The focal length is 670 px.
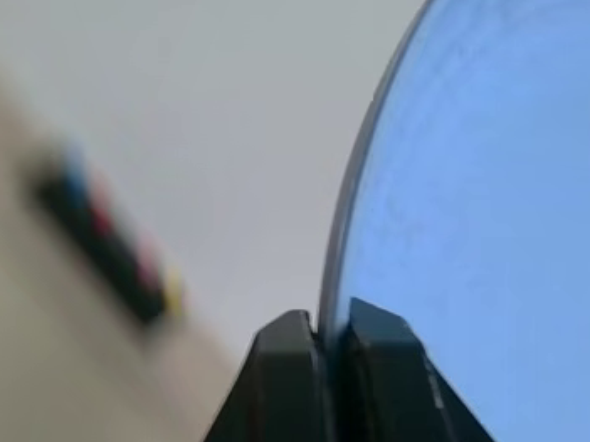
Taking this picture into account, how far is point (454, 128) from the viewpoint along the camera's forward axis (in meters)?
0.123

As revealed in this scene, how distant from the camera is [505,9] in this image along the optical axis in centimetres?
12.8

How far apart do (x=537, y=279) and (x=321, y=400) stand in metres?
0.075

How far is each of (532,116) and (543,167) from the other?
0.034 feet

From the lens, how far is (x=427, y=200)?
0.119 m

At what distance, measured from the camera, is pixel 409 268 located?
0.380 feet

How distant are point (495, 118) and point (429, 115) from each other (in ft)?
0.055

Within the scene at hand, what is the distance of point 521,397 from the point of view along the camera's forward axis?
0.124 m

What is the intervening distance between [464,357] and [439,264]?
17 millimetres

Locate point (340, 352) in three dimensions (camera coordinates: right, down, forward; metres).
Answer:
(0.006, 0.017, 0.083)

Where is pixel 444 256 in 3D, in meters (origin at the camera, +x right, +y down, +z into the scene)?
(0.027, 0.007, 0.121)

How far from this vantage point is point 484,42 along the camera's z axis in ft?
0.411

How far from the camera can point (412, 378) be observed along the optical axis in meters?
0.073

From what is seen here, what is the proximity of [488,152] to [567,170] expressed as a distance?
22mm

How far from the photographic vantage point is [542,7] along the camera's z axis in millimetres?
133

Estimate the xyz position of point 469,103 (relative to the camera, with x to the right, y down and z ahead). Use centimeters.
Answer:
(3.1, -2.1, 12.5)

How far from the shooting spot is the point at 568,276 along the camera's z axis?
136 mm
